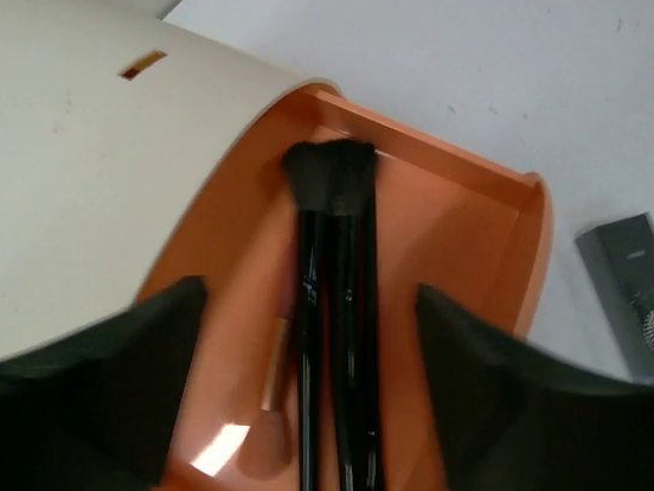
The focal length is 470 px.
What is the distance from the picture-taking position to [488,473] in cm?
8.2

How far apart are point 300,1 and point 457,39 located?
16.3 centimetres

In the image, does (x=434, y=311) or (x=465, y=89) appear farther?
(x=465, y=89)

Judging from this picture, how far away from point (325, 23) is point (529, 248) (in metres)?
0.374

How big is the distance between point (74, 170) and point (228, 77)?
67 mm

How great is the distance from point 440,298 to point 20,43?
19.2cm

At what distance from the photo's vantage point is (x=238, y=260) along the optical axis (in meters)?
0.217

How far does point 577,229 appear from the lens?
39.0 cm

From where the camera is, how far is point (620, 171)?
39.8 centimetres

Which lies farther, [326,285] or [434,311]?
[326,285]

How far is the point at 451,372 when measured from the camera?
0.105 meters

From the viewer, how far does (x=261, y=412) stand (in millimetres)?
199

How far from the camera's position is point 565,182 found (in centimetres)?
39.9

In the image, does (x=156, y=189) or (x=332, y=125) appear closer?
(x=156, y=189)

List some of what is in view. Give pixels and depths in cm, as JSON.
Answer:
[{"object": "cream drum box", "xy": [53, 177], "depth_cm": 15.9}, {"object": "orange-pink stick", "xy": [275, 370], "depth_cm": 20.1}]

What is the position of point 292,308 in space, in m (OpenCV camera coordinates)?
(-0.016, 0.029, 0.211)

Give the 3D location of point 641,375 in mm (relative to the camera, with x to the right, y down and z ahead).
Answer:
(235, 97, 345)

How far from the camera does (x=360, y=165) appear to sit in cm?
21.7
